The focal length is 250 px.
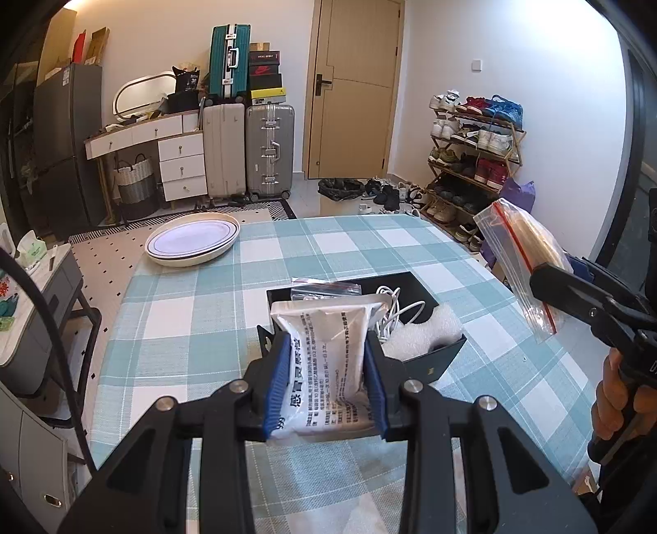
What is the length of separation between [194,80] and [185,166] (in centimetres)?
65.0

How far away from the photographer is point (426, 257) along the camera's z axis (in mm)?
485

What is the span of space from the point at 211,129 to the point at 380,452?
1.875 m

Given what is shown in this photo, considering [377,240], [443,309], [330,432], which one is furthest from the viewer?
[377,240]

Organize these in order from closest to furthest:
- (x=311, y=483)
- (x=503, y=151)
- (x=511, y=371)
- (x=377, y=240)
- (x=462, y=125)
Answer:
1. (x=311, y=483)
2. (x=511, y=371)
3. (x=377, y=240)
4. (x=503, y=151)
5. (x=462, y=125)

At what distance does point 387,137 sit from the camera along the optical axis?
234.4 cm

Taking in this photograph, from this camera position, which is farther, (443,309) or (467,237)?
(467,237)

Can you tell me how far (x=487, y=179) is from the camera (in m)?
1.228

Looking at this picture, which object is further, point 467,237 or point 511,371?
point 467,237

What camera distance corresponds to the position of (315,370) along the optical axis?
0.356 ft

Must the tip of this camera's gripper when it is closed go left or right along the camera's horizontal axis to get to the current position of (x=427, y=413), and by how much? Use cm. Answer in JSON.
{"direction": "right", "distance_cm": 3.0}

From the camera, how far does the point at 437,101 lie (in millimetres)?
1367

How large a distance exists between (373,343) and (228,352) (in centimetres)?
22.1

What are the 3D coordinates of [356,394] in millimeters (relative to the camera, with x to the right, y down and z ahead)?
(12, 52, 99)

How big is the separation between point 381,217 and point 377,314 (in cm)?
53.9

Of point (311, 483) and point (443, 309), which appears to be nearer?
point (311, 483)

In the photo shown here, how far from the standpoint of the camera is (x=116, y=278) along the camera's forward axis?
993 millimetres

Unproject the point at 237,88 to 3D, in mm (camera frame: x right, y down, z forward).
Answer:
(-624, -1281, 1320)

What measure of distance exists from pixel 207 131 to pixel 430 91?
1875mm

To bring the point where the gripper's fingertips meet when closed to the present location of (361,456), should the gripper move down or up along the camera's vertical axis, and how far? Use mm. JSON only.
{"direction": "down", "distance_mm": 134}

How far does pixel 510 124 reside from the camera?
0.945 metres

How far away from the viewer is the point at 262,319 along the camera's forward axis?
31.9 cm

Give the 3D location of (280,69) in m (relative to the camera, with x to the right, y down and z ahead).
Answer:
(-0.406, -1.749, 1.615)

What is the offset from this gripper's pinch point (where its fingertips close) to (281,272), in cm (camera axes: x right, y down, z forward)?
(-7.5, -3.7, 27.6)

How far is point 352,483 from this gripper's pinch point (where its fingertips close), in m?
0.155

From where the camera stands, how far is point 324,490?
0.157m

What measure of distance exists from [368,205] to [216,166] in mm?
1182
